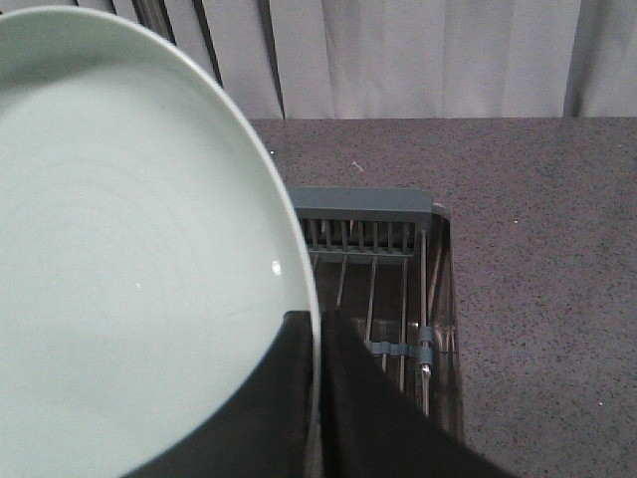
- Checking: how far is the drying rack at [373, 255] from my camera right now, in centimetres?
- About 57.7 centimetres.
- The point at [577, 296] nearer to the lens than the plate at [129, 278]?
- No
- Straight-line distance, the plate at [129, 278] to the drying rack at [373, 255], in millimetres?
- roughly 440 millimetres
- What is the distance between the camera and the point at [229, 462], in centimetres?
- 6.0 centimetres.
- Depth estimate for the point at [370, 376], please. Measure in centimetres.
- 8.7 centimetres from the camera.
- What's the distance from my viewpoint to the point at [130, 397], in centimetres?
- Approximately 15.2 centimetres.
